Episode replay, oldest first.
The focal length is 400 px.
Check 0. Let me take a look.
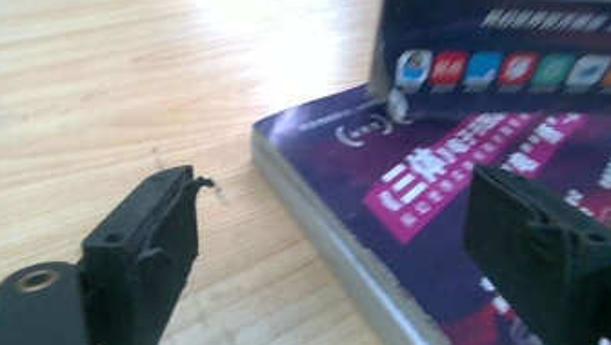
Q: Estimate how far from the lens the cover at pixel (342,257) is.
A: I'd estimate 15.2 cm.
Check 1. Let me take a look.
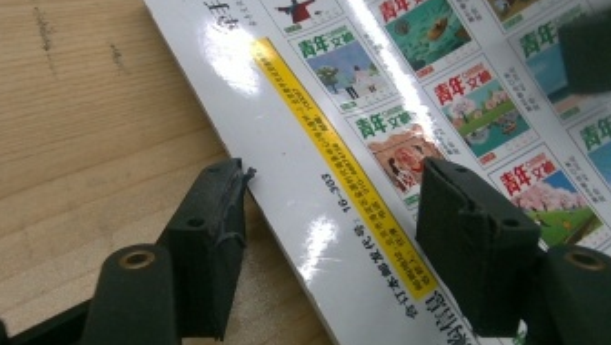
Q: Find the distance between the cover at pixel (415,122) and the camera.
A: Roughly 12.9 cm from the viewpoint.
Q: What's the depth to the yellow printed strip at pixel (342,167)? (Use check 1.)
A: 10.7 cm from the camera.
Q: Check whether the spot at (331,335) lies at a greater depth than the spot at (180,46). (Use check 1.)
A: No
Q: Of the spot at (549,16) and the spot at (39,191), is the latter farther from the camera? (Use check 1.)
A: No
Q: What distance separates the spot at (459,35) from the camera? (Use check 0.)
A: The spot at (459,35) sits about 16.1 cm away.
